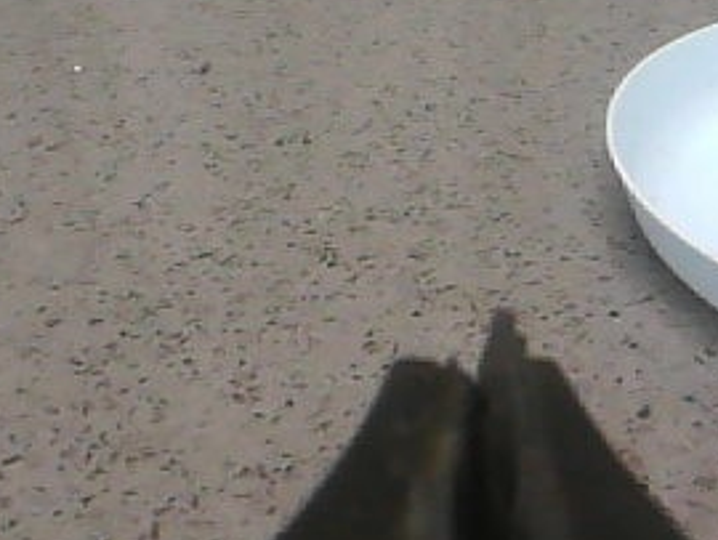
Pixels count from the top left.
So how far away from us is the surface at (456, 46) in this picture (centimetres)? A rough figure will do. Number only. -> 40
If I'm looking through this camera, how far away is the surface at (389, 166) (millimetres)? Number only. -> 331
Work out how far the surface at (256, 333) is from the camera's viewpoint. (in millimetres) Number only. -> 270
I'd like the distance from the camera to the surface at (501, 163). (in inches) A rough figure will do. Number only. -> 13
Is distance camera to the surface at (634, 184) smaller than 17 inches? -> Yes.
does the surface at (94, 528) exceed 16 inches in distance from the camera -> No.
